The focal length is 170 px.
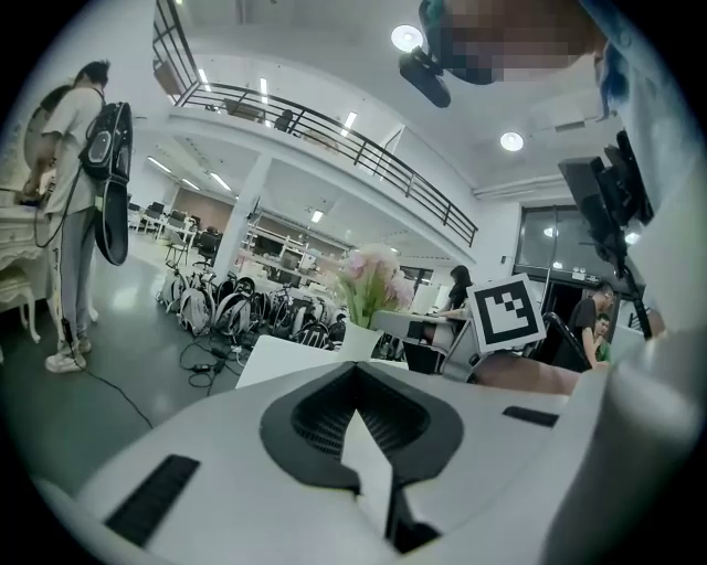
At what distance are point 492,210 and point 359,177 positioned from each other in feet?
12.916

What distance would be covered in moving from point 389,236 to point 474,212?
2686 mm

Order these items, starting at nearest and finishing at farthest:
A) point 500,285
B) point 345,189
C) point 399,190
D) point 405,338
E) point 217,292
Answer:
point 500,285
point 405,338
point 217,292
point 345,189
point 399,190

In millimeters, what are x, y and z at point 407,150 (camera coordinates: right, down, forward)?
(1238, -3029, 3149)

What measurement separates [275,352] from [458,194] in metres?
5.226

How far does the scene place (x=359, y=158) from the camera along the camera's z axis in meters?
2.724

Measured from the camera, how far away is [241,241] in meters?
2.294

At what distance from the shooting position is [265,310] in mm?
1882

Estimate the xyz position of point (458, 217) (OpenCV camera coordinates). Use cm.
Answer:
(271.8, -165.5, 371.5)

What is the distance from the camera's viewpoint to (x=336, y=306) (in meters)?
2.689

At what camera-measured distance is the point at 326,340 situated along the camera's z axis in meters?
1.606

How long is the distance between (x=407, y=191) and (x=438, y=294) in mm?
2809

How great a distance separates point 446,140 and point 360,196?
120.60 inches

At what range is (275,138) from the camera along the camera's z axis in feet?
6.521

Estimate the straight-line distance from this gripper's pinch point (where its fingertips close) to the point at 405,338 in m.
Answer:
0.097

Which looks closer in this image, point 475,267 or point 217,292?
point 217,292

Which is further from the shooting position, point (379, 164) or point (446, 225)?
point (446, 225)

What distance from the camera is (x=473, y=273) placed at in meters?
3.848

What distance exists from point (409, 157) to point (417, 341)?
4369 mm

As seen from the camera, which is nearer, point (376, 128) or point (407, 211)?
point (407, 211)

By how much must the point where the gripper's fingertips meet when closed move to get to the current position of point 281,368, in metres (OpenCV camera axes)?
(-0.189, 0.164, 0.265)

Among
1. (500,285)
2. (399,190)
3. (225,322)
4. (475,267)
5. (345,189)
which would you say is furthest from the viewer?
(475,267)

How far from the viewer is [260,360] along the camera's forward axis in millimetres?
364

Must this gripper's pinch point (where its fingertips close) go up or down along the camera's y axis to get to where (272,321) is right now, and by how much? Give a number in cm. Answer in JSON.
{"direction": "down", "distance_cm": 41.0}

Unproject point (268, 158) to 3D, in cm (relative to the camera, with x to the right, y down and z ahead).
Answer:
(-130.9, -193.6, 208.6)

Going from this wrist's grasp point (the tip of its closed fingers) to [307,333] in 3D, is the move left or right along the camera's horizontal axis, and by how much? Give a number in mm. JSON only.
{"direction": "left", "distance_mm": 451}

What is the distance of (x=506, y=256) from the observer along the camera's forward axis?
3.117 m
